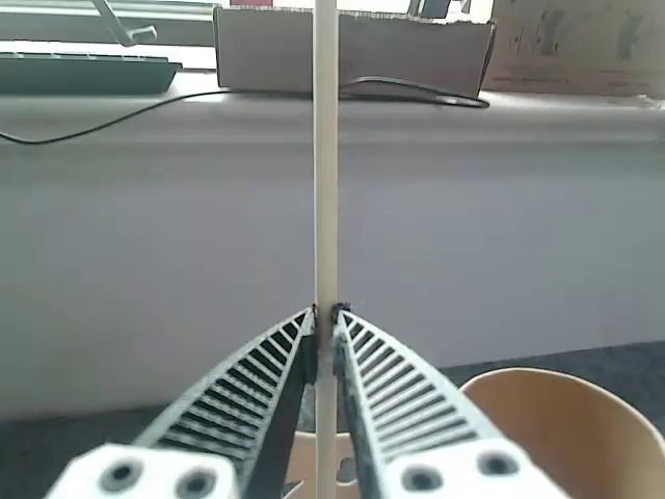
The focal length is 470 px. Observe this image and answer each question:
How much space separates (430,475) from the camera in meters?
0.073

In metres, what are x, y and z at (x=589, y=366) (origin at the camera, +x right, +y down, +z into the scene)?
(0.271, 0.123, 0.496)

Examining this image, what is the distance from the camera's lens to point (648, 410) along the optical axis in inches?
17.29

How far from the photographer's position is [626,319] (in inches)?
19.94

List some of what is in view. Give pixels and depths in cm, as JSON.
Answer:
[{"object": "white wall", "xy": [416, 230], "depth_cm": 40.5}, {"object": "cardboard box", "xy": [353, 48], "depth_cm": 30.4}]

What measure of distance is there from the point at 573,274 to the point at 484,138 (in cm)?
19.4

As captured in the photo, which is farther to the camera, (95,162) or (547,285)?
(547,285)

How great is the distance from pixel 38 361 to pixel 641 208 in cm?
54.9

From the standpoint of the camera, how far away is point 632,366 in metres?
0.499

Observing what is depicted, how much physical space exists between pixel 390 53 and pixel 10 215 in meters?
0.283

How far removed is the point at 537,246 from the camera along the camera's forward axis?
0.441 metres

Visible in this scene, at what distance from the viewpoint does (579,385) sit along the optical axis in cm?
18.5

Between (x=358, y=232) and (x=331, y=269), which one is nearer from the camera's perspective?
(x=331, y=269)

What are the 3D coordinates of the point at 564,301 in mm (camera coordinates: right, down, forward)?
(235, 53, 477)

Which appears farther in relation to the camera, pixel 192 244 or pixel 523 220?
pixel 523 220

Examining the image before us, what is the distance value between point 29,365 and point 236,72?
285mm

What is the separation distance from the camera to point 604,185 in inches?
16.74

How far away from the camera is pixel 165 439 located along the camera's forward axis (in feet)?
0.279
